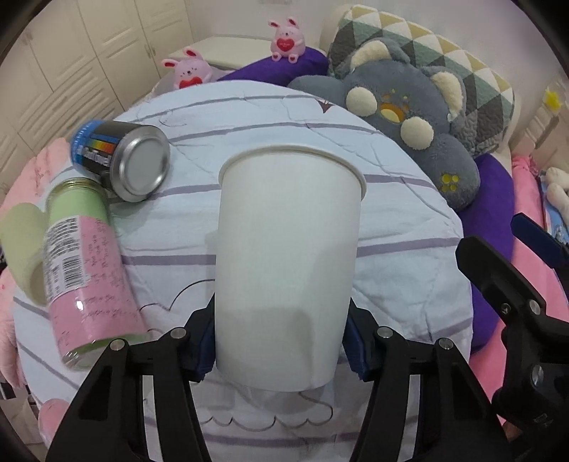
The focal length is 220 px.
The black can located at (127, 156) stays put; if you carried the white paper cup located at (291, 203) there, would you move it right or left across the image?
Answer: left
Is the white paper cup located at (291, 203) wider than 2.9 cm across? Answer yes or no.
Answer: yes
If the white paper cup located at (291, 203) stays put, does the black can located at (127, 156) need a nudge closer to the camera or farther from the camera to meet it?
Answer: closer
